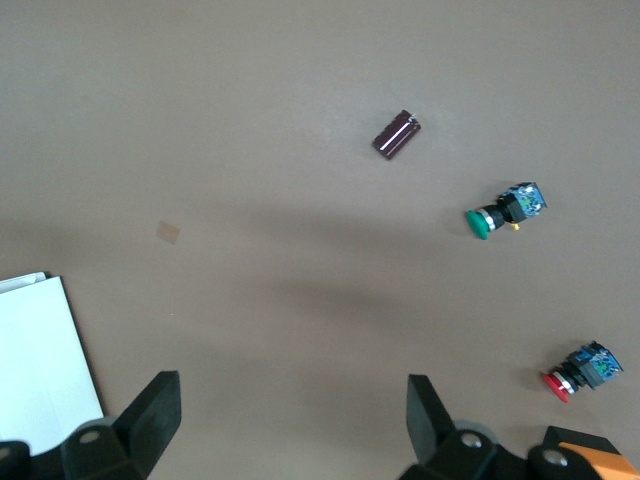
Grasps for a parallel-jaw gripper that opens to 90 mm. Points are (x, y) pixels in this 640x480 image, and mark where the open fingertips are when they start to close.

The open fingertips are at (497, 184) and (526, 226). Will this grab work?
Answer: Yes

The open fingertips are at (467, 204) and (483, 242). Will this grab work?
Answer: Yes

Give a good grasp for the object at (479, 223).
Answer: [[491, 188], [515, 235]]

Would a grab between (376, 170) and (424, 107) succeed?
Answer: Yes

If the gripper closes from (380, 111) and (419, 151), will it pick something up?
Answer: Yes

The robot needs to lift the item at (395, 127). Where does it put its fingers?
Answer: [[380, 120], [410, 151]]

